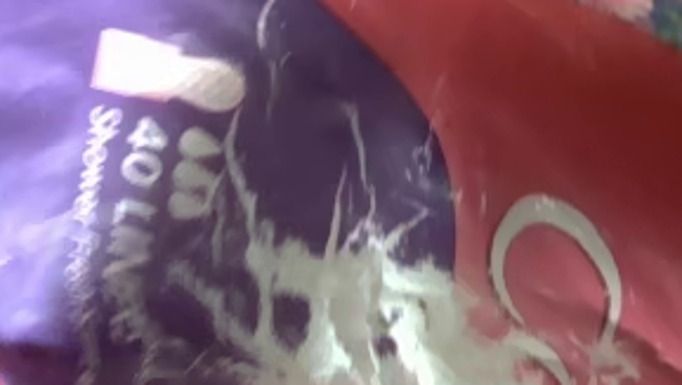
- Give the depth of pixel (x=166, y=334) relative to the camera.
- 9.0 cm
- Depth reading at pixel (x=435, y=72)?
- 8.0 cm
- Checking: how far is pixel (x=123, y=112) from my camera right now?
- 8.7 cm
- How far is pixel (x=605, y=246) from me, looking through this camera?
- 7.7 cm
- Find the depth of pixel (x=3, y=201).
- 9.4 cm
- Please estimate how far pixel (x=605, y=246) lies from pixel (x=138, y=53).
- 5.5 cm
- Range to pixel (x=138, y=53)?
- 8.7 cm
